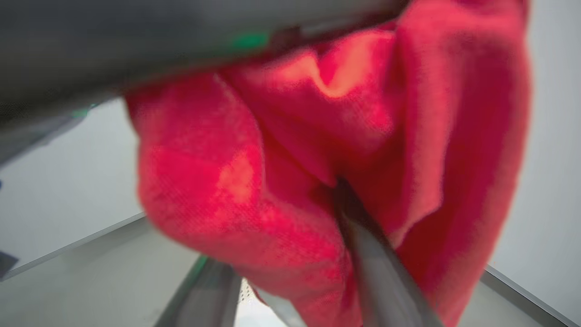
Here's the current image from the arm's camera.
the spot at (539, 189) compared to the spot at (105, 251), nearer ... the spot at (539, 189)
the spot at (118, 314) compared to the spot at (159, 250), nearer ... the spot at (118, 314)
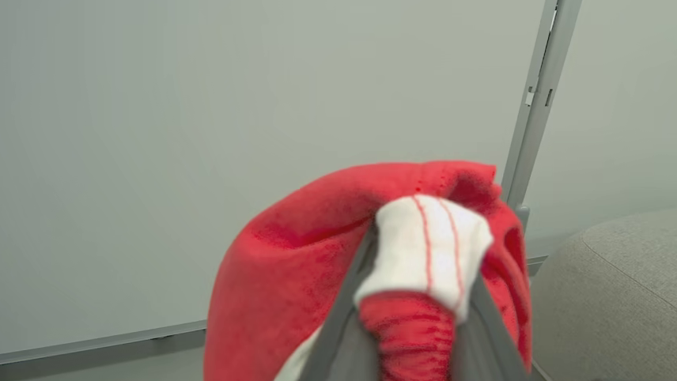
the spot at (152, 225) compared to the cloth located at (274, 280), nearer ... the cloth located at (274, 280)
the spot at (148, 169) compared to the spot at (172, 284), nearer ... the spot at (148, 169)
